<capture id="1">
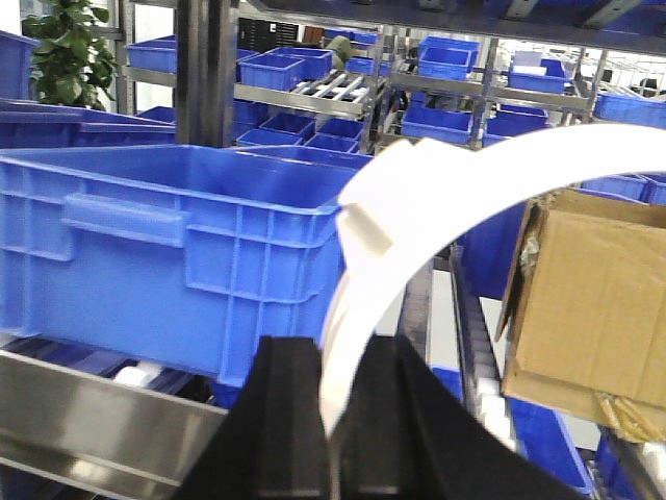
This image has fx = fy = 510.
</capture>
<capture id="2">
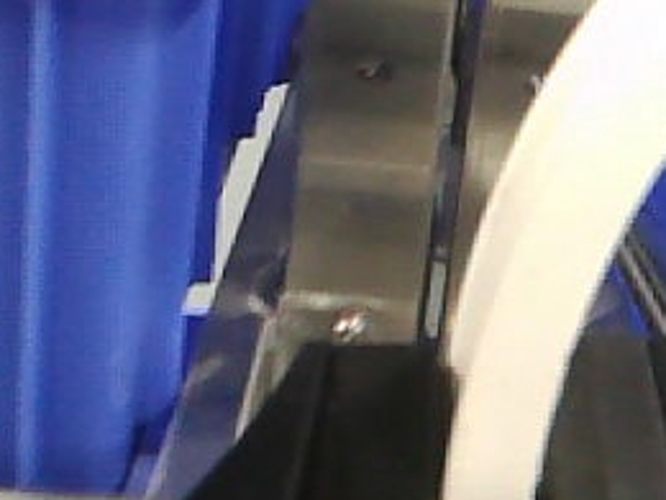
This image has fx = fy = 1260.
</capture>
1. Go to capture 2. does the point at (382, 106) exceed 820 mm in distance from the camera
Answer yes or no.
No
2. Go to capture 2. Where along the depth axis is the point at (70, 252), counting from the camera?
349 mm
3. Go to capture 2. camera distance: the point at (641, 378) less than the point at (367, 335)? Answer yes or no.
Yes
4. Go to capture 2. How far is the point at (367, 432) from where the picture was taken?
98 mm
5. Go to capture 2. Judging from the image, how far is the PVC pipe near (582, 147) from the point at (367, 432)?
27 mm
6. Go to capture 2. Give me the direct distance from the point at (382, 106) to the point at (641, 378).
318 mm
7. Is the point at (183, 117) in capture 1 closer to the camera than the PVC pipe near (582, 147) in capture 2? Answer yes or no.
No
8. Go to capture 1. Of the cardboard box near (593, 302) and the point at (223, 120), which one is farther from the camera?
The point at (223, 120)
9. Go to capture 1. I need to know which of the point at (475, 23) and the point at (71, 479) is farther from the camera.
The point at (475, 23)
